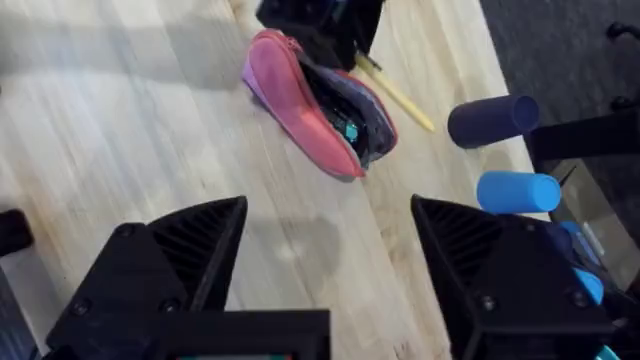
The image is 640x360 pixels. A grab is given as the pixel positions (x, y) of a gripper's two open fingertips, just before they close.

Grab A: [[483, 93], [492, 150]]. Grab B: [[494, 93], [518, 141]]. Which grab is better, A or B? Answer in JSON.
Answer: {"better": "B", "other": "slips"}

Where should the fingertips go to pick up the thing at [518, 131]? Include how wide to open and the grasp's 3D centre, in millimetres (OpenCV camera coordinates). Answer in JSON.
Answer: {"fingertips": [[498, 90], [510, 145]], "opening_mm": 80, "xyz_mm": [254, -80, 516]}

